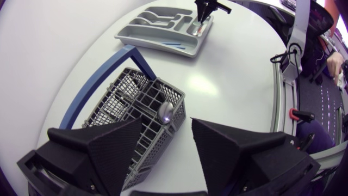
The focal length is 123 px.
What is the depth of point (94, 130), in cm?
5.5
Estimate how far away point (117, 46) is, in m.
0.510
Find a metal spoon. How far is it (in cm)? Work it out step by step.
Position in the image: (165, 111)
Edge pixels: (162, 124), (168, 101)
Size in pixels = sqrt((168 - 162)^2 + (124 - 101)^2) = 24 px
Real size: about 3.5 cm
Distance from the camera = focal length * real size / size in pixels = 123 * 3.5 / 24 = 17.9 cm
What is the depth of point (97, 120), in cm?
21.0
